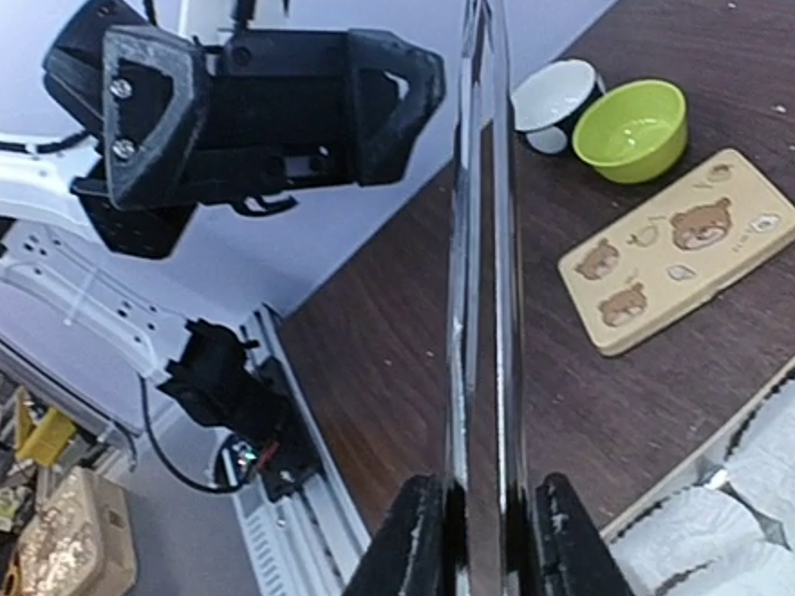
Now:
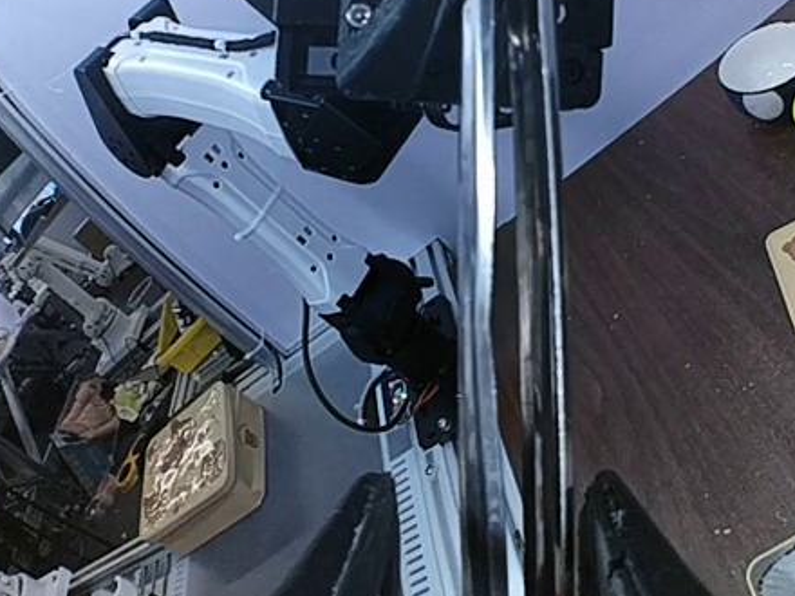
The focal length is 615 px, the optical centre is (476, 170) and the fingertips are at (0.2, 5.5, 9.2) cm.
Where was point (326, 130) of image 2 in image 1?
[126, 217]
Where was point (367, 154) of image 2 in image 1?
[161, 235]
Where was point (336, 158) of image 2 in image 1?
[136, 240]
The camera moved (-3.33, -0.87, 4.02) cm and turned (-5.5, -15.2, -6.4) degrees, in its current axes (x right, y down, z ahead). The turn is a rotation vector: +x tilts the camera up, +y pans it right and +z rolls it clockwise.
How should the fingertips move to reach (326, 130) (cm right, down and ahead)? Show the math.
In image 1: (126, 217)
Lens distortion: too large to triangulate
Estimated depth ≈ 30.0 cm
Right of the camera ≈ -7.5 cm
Down from the camera ≈ -2.0 cm
From the fingertips = (right, down, depth) − fingertips = (-7.5, -2.0, 30.0) − (0.2, 5.5, 9.2) = (-7.7, -7.5, 20.8) cm
Between the fingers? no
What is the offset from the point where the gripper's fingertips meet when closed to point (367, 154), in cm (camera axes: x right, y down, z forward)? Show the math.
In image 1: (161, 235)
Lens distortion: too large to triangulate
Estimated depth ≈ 29.9 cm
Right of the camera = (x − centre x) × depth / focal length = (367 − 476) × 29.9 / 615 = -5.3 cm
Down from the camera = (y − centre y) × depth / focal length = (154 − 170) × 29.9 / 615 = -0.8 cm
From the fingertips = (right, down, depth) − fingertips = (-5.3, -0.8, 29.9) − (0.2, 5.5, 9.2) = (-5.5, -6.3, 20.7) cm
Between the fingers? no
